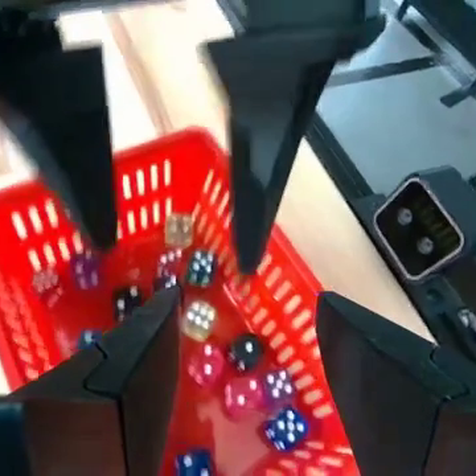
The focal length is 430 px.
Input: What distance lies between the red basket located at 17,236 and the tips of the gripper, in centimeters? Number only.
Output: 12.1
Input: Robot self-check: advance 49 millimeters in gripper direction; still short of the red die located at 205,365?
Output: yes
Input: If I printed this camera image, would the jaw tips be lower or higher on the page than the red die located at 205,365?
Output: higher
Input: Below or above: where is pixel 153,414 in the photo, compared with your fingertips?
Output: below
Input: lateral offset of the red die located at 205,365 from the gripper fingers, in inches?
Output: 0.5 left
